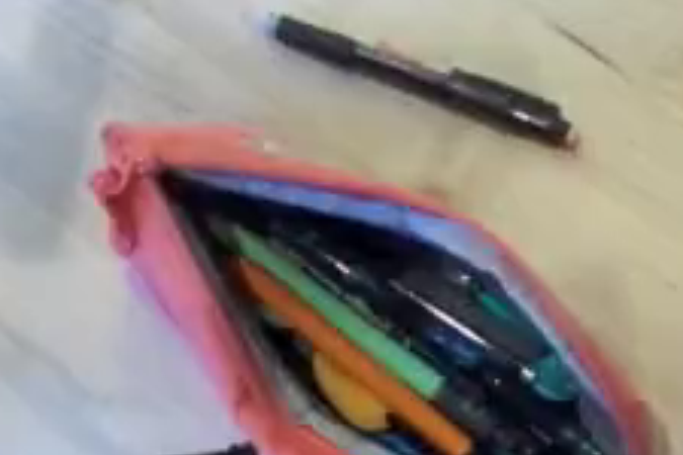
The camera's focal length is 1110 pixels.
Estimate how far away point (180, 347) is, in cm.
44.8
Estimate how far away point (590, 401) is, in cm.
37.2
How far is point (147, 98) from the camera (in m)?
0.462
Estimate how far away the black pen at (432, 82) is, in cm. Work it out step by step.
Physical size ≈ 13.2 cm
Edge pixels: (267, 28), (573, 129)
Size in the image = √((573 − 267)² + (129 − 28)²) = 322 px
Depth = focal length × physical size ÷ size in the image = 1110 × 13.2 ÷ 322 = 45.5 cm
